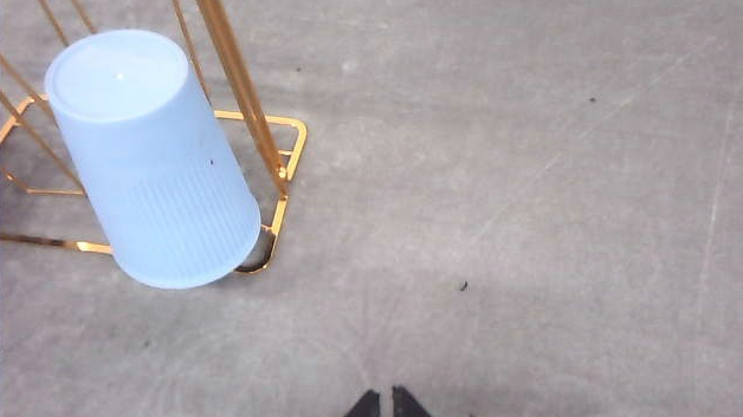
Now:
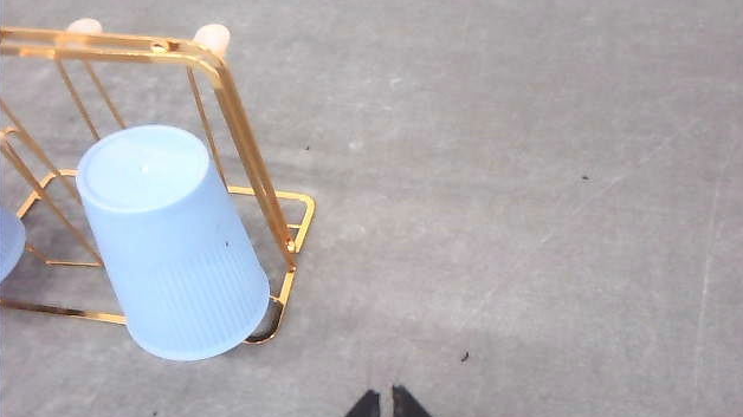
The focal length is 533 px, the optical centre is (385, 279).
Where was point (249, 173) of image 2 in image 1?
[235, 91]
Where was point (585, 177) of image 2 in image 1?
[592, 100]
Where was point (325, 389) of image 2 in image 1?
[321, 319]
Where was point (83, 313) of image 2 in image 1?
[68, 243]
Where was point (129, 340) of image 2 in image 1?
[117, 271]
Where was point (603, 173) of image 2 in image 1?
[612, 94]
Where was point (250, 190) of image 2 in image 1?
[238, 114]
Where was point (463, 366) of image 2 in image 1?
[461, 296]
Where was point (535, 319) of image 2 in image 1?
[536, 248]
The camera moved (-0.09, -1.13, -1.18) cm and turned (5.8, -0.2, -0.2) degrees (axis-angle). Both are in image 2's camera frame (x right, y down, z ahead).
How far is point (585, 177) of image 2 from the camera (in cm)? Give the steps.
In image 1: (592, 100)
Lens distortion: small
With the camera's turn undone = (592, 100) rotated by (-5.8, 0.2, 0.2) degrees = (589, 159)
Disparity in y = 159 - 177 = -18 px
Pixels from centre = 159 - 279 = -120 px
Depth = (focal length * move down - pixels from centre * move ahead) / disparity = (533 * (-1.13) - (-120) * (-1.18)) / (-18) = (-602.29 - 141.6) / (-18) = -743.89 / (-18) = 41.3 cm
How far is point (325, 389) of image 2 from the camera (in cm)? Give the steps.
In image 1: (321, 319)
Lens distortion: small
With the camera's turn undone = (321, 319) rotated by (-5.8, 0.2, 0.2) degrees = (322, 374)
Disparity in y = 374 - 389 = -15 px
Pixels from centre = 374 - 279 = 95 px
Depth = (focal length * move down - pixels from centre * move ahead) / disparity = (533 * (-1.13) - 95 * (-1.18)) / (-15) = (-602.29 - (-112.1)) / (-15) = -490.19 / (-15) = 32.7 cm
